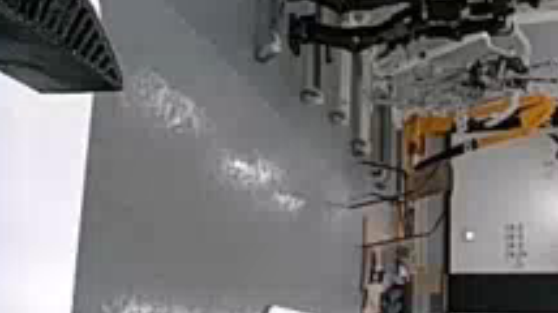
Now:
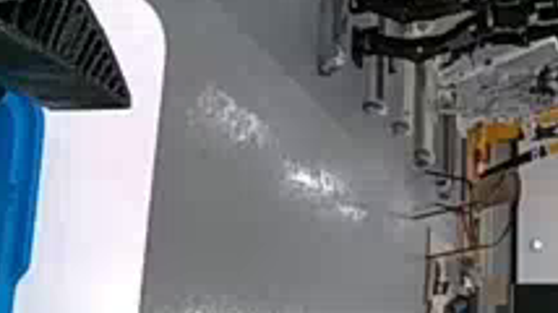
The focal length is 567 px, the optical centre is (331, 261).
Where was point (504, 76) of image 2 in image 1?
[438, 69]
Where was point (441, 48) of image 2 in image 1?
[378, 38]
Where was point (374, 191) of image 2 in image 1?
[311, 180]
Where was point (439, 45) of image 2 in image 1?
[375, 36]
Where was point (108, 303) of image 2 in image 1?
[42, 271]
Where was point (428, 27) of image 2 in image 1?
[365, 17]
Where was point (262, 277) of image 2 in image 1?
[198, 264]
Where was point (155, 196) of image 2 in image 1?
[86, 179]
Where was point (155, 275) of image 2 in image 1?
[86, 260]
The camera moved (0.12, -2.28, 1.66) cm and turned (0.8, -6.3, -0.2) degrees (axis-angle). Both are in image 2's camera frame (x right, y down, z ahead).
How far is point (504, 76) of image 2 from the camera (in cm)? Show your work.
In image 1: (438, 69)
Lens distortion: small
Corrected for the turn = (438, 69) rotated by (-0.8, 6.3, 0.2) degrees = (504, 73)
Disparity in y = 73 - 76 = -3 px, too small to triangulate
Depth ≈ 473.1 cm
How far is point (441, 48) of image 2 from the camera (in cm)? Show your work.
In image 1: (378, 38)
Lens distortion: small
Corrected for the turn = (378, 38) rotated by (-0.8, 6.3, 0.2) degrees = (442, 44)
Disparity in y = 44 - 48 = -4 px, too small to triangulate
Depth ≈ 296.8 cm
